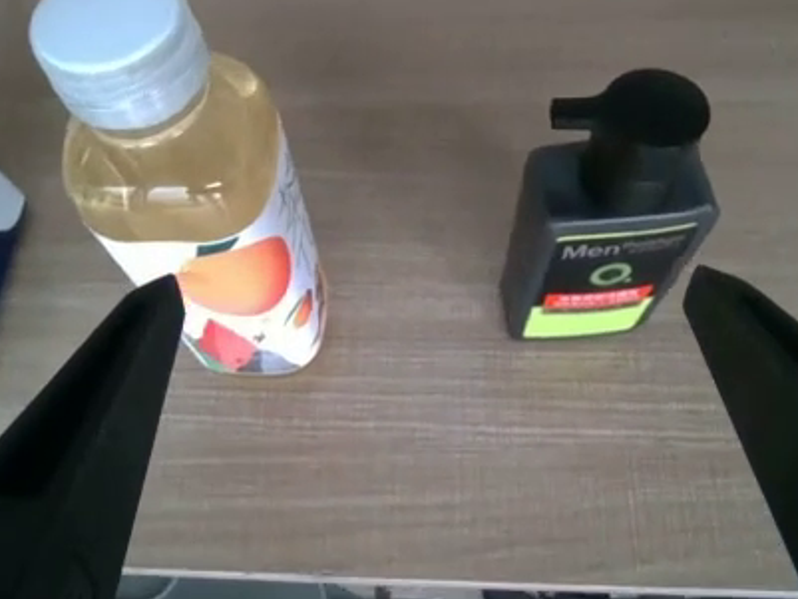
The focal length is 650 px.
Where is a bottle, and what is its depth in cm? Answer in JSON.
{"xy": [180, 180], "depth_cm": 16.7}
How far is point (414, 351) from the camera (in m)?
0.299
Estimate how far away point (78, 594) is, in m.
0.075
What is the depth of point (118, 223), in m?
0.176
